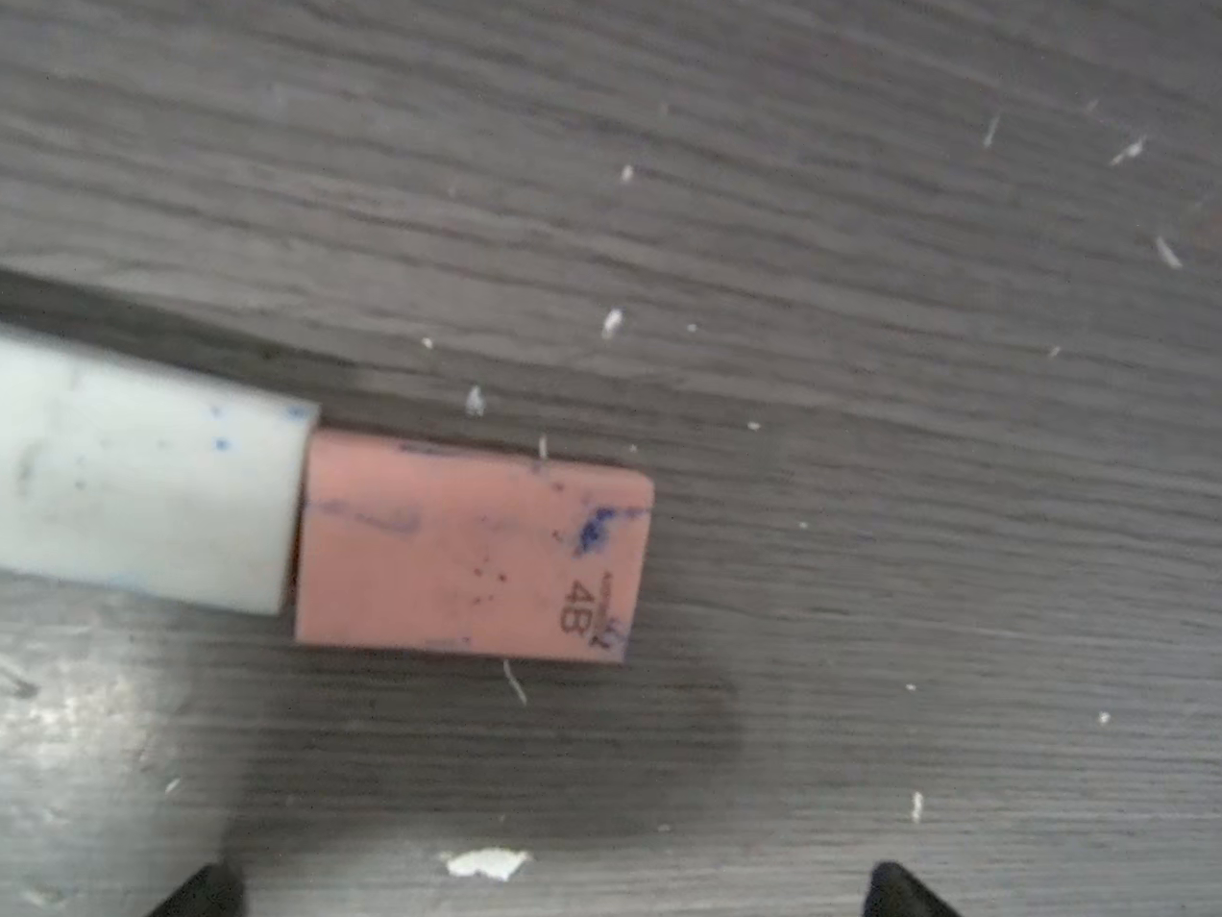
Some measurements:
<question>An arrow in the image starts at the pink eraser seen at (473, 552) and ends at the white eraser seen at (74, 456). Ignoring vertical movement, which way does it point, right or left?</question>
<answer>Left.</answer>
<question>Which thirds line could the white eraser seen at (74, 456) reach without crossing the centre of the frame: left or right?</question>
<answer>Left.</answer>
